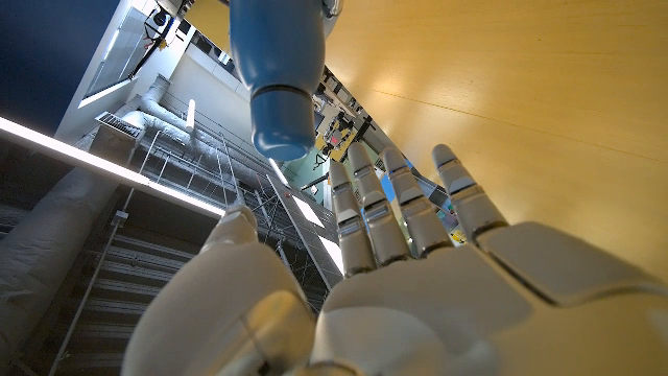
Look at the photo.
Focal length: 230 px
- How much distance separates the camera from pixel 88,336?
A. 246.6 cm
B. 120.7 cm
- A.
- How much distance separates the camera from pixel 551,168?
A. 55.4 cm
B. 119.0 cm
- A.
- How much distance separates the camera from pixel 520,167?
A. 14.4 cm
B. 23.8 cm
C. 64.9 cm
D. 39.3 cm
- C.
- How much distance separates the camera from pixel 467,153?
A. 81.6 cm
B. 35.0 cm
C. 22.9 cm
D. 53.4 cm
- A.
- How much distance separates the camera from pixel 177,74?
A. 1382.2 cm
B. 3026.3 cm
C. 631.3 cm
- C.
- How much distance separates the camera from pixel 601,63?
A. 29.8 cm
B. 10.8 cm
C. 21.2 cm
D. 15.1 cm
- A.
